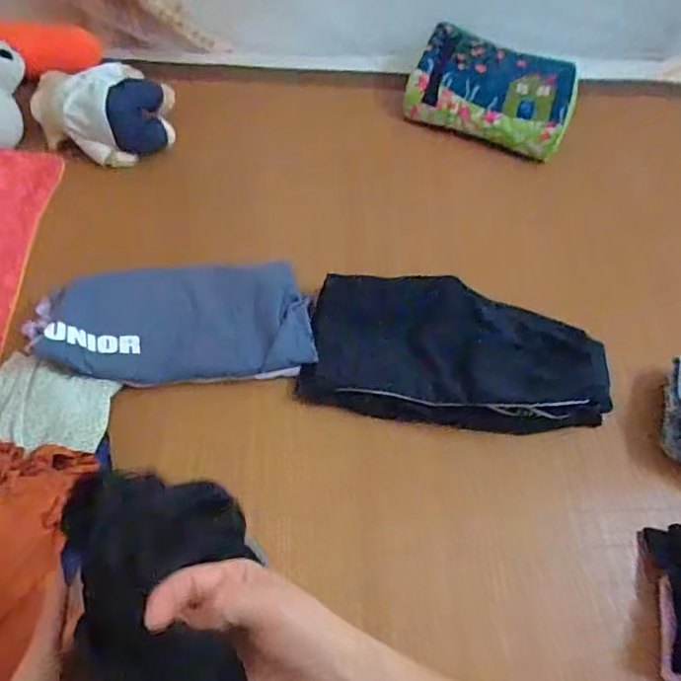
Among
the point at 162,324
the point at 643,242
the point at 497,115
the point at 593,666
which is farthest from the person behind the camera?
the point at 643,242

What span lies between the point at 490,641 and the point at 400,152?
97.8cm

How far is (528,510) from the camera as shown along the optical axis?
0.851 m

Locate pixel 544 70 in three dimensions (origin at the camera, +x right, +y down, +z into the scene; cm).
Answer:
(45.3, -60.1, 130.3)

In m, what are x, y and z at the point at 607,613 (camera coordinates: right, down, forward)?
(0.356, 0.364, 0.780)

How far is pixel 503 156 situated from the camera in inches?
50.64

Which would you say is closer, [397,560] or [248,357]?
[397,560]

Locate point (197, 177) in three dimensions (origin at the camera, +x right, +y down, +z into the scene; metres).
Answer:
(-0.301, -0.345, 1.238)

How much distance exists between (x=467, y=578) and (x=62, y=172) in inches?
39.95

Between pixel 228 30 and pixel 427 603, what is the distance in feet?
4.273

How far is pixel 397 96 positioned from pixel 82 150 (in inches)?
26.63

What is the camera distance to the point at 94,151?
1132mm

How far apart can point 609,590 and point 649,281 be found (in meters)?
0.808

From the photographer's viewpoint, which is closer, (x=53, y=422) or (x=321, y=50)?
(x=53, y=422)

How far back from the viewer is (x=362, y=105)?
1275 millimetres

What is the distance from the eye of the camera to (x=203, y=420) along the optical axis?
2.892 ft

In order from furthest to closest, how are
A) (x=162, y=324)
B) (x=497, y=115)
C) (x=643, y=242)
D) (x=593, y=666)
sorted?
1. (x=643, y=242)
2. (x=497, y=115)
3. (x=162, y=324)
4. (x=593, y=666)

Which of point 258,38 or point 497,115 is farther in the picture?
point 258,38

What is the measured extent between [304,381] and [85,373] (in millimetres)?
318

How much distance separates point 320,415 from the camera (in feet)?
2.885

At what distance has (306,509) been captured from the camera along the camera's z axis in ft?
2.703

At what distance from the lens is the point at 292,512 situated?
821 millimetres

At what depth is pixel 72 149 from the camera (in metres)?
1.137
